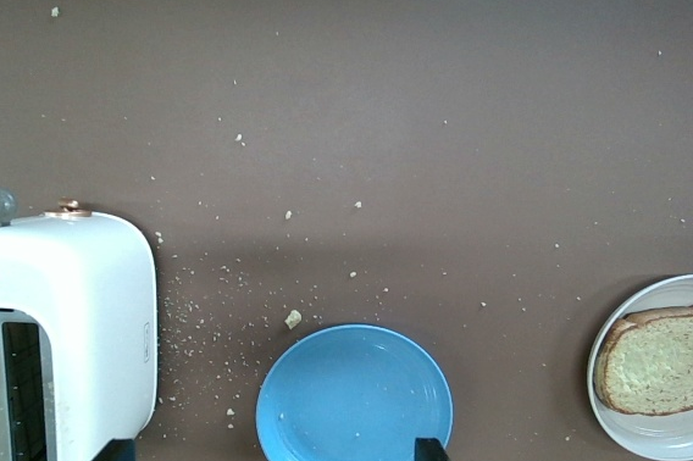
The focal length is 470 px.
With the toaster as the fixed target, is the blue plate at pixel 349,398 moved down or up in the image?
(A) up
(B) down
A

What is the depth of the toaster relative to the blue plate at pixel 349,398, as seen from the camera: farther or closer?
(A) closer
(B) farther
A

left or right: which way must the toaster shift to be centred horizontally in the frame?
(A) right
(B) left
A

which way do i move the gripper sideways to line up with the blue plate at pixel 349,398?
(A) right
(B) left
A

